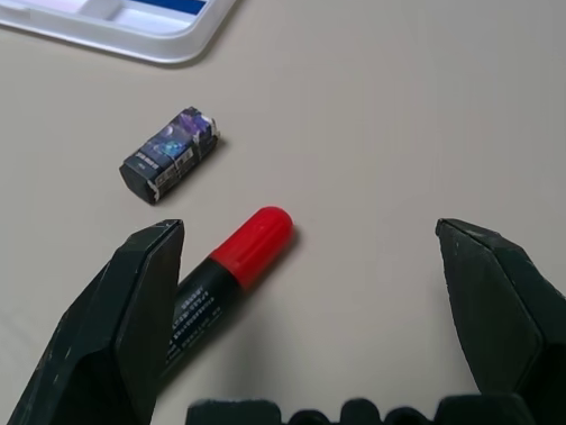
The depth of the spot at (217, 60) is 22.8 centimeters.
Measured point to point, the spot at (367, 57) and the spot at (49, 394) are 21.2 centimeters apart.
When the spot at (197, 60) and the spot at (49, 394) are compared by camera distance, the farther is the spot at (197, 60).
The camera's distance to the spot at (259, 108) comes out to 21.1 centimeters.
The scene depth at the spot at (89, 134) is 19.9 centimeters.
Measured from the camera, the spot at (367, 57) is 23.2 centimeters away.
From where the picture was taken, the spot at (468, 309) is about 10.4 centimeters away.
